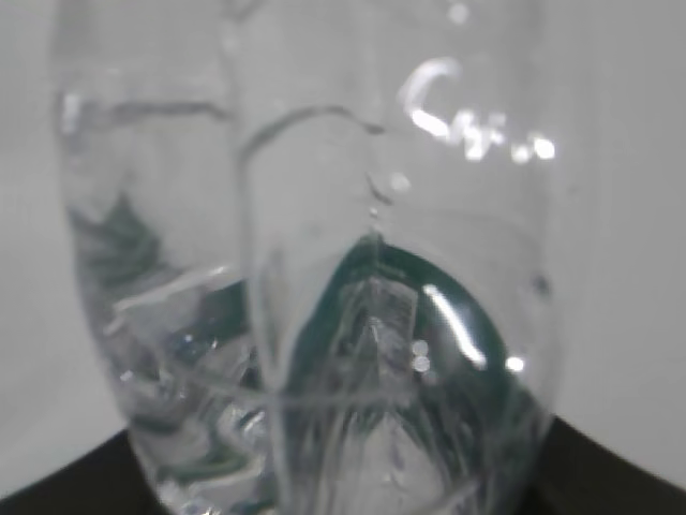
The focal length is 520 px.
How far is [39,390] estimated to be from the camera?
0.769 ft

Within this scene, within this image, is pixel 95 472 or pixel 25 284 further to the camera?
pixel 25 284

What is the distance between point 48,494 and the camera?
6.2 centimetres

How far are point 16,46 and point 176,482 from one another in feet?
0.75

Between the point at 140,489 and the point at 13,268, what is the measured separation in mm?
195

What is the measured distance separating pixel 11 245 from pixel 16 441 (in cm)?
8.2

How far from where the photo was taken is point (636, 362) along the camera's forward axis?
0.894 ft

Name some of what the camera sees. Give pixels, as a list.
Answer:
- bottle [311, 322]

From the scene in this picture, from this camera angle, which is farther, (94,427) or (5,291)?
(94,427)

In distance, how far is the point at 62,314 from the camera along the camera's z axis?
0.25 m

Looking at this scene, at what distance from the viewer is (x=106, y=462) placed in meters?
0.07

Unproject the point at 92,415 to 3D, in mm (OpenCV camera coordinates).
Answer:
(-129, 90, 270)

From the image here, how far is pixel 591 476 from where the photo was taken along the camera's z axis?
65mm

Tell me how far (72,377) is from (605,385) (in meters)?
0.27

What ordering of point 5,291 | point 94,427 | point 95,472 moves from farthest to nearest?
1. point 94,427
2. point 5,291
3. point 95,472

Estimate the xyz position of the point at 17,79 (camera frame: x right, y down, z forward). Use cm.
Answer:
(-13.9, -6.7, 22.5)

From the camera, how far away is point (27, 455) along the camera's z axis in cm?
22.7

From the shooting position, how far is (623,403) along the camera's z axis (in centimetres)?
26.9
